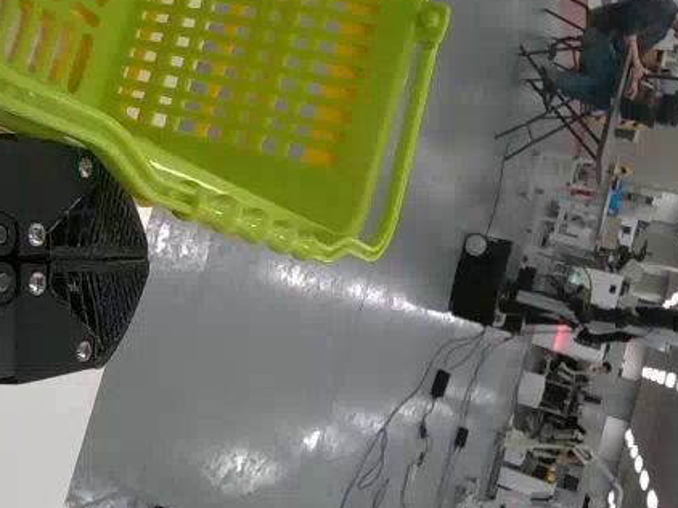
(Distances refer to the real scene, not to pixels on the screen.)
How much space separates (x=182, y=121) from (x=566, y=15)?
19.545 ft

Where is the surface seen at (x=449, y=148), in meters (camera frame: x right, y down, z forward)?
(0.615, -0.589, 3.523)

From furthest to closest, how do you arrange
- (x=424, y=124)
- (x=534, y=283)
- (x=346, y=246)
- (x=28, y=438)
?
(x=534, y=283) > (x=424, y=124) > (x=28, y=438) > (x=346, y=246)

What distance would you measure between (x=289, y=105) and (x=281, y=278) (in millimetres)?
1851

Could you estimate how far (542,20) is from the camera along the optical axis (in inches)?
188.91

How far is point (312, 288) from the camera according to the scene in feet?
7.92

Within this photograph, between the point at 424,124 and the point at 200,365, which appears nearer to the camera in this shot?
the point at 200,365

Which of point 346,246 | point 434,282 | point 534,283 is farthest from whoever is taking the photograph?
point 534,283

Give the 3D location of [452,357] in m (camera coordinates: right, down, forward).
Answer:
(0.864, 0.791, 4.806)

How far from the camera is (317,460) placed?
2871mm

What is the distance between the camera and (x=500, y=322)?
4549mm

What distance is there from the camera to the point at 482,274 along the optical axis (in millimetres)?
4198

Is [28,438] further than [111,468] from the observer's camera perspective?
No

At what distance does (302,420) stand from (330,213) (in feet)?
7.92

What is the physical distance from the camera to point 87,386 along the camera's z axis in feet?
1.59

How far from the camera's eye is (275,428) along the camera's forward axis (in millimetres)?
2419

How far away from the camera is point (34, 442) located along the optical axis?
1.486 ft

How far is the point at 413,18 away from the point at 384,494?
4059 millimetres

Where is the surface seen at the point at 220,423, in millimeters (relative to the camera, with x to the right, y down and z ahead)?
(-381, 550, 2059)

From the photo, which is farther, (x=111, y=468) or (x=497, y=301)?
(x=497, y=301)

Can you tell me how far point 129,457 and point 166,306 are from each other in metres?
0.42

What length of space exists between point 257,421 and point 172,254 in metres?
0.90

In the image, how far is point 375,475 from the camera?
3742 millimetres
